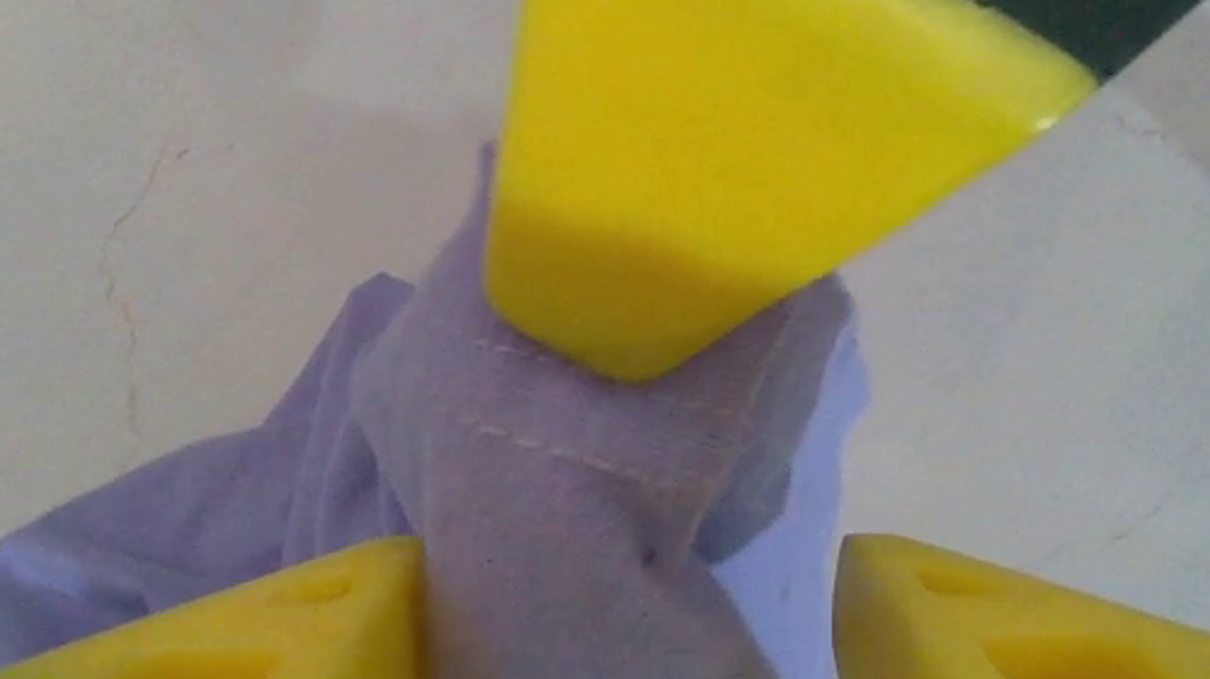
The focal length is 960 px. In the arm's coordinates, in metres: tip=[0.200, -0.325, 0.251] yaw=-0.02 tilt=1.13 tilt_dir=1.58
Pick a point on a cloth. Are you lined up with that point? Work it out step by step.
Cloth: at (626, 539)
Going straight down, the gripper lands at: (635, 584)
Offset right in the picture ≈ 0.000 m
Offset up in the picture ≈ 0.000 m
Picture right, in the arm's axes = (cos(yaw), sin(yaw)) = (cos(-0.02), sin(-0.02)) = (1.000, -0.020)
Picture up, in the arm's axes = (-sin(yaw), cos(yaw)) = (0.020, 1.000)
Move = offset right × picture right + offset up × picture up = 0.000 × (1.000, -0.020) + 0.000 × (0.020, 1.000) = (0.000, 0.000) m
Target = tip + move = (0.200, -0.325) + (0.000, 0.000) = (0.200, -0.325) m
Length of the move = √(0.000² + 0.000²) = 0.000 m
Lined up (within 0.02 m)? 0.000 < 0.02, so yes
